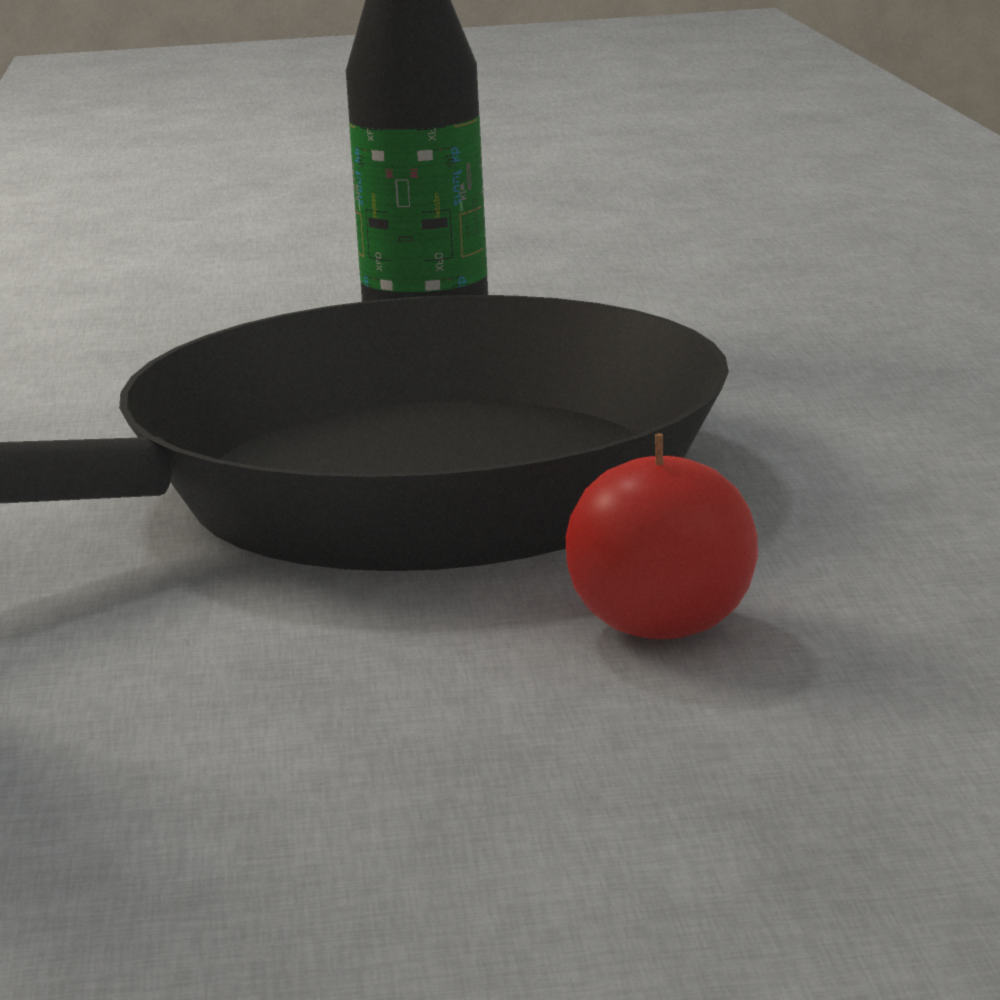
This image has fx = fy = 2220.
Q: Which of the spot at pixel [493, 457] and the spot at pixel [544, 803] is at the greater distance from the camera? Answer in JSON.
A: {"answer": "spot at pixel [493, 457]"}
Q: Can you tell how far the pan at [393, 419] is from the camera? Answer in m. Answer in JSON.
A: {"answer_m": 0.959}
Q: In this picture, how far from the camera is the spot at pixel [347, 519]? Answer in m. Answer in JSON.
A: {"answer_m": 0.787}
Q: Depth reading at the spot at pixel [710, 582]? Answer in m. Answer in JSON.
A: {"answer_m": 0.709}
